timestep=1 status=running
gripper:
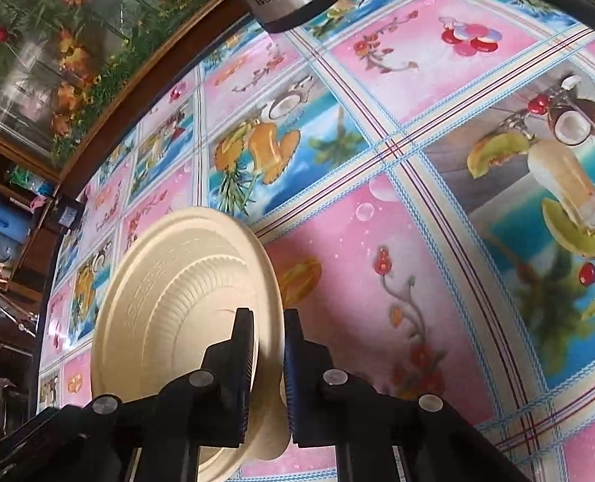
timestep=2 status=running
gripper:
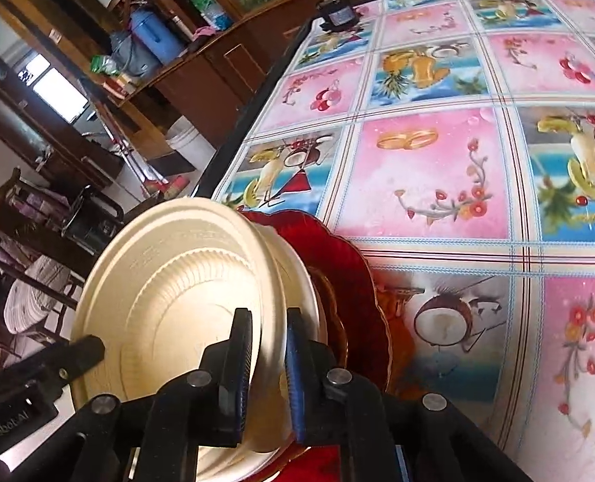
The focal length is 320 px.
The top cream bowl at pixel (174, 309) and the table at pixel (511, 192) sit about 9in from each other.
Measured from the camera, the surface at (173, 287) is 7in away.
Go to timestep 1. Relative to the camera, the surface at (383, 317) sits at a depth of 5in.
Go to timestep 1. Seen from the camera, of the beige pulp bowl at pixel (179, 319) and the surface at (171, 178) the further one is the surface at (171, 178).
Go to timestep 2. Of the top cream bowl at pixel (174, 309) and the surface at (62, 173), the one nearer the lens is the top cream bowl at pixel (174, 309).
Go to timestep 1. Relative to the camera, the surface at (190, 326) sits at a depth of 7in.
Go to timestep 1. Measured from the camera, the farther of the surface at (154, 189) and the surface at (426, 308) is the surface at (154, 189).
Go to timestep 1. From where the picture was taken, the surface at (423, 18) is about 8in away.
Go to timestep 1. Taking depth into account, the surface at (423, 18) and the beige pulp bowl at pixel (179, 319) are 11in apart.
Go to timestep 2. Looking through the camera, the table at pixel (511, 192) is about 7in away.
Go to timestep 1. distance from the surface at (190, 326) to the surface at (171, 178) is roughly 7in
